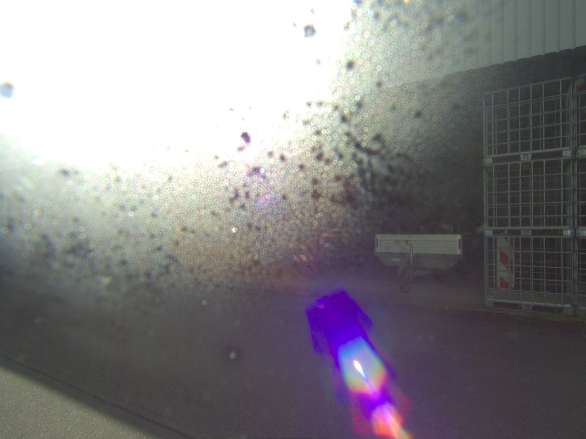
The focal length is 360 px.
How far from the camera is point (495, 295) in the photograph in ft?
21.2

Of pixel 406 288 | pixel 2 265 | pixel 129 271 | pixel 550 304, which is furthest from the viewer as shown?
pixel 2 265

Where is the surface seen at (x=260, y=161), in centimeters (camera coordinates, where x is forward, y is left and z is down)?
(1913, 171, -298)

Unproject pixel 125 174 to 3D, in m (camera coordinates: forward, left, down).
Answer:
(23.82, 11.15, -2.91)

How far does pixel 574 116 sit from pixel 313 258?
566cm

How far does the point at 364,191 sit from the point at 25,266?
17.2 meters

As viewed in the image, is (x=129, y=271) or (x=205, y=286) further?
(x=129, y=271)

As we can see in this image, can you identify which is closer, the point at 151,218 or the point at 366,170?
the point at 366,170

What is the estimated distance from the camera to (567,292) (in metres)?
6.55

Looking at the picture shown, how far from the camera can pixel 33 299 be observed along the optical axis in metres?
7.28

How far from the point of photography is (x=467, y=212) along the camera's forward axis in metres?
19.1

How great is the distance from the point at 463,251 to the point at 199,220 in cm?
717

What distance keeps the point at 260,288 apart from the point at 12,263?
12.0 metres

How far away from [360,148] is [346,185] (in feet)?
21.6

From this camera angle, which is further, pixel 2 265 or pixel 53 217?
pixel 53 217

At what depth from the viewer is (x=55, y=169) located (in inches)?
912

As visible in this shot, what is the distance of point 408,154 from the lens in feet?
54.8

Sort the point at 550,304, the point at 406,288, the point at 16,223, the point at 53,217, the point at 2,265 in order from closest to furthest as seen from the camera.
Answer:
the point at 550,304 → the point at 406,288 → the point at 2,265 → the point at 16,223 → the point at 53,217

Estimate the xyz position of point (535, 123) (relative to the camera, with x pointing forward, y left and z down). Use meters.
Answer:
(5.70, -3.77, -1.44)

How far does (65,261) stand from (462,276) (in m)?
13.0

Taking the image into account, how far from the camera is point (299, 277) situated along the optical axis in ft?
29.9

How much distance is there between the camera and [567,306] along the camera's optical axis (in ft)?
17.7

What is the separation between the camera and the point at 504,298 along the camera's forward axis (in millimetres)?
6240
